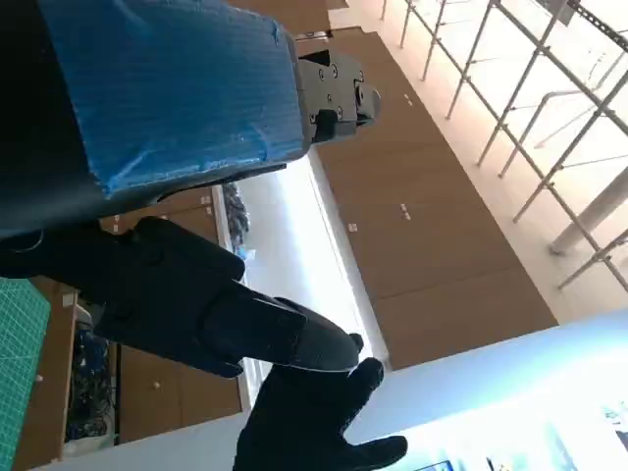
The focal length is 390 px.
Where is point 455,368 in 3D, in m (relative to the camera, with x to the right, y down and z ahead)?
(0.382, 0.348, 1.022)

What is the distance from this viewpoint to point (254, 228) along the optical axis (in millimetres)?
2116

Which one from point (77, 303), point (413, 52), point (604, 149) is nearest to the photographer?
point (77, 303)

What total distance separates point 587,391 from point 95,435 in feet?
5.35

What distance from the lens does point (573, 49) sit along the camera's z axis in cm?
224.0

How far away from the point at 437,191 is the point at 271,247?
94.9 cm

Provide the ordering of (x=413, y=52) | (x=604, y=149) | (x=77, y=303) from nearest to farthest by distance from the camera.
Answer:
(x=77, y=303)
(x=604, y=149)
(x=413, y=52)

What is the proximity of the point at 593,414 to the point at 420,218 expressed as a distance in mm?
1133

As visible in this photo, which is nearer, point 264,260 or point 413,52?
point 264,260

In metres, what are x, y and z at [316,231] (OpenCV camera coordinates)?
(0.020, -0.037, 2.087)

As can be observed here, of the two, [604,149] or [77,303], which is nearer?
[77,303]

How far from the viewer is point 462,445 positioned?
1.05 m

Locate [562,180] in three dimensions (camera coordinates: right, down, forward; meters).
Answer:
(1.493, -0.346, 2.277)

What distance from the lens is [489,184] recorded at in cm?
243.6

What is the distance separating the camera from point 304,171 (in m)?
2.27

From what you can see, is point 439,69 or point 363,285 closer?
point 363,285

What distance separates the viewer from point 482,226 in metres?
1.99

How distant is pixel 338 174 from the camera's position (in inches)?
86.23

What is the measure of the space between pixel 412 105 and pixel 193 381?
2.01 meters

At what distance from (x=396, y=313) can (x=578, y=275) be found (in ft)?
3.66

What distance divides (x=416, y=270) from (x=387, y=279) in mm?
152

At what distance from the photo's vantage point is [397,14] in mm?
3309

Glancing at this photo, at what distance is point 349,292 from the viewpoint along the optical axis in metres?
1.90
